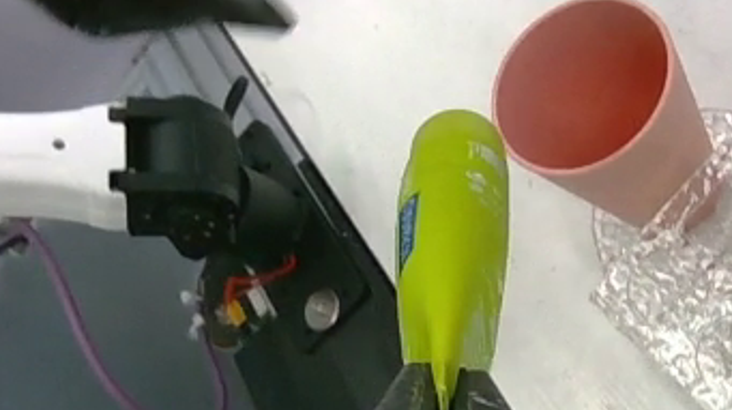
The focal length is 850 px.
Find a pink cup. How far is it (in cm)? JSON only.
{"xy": [595, 108], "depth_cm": 44.9}
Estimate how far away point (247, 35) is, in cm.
72.9
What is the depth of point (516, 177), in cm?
54.4
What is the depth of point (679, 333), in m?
0.457
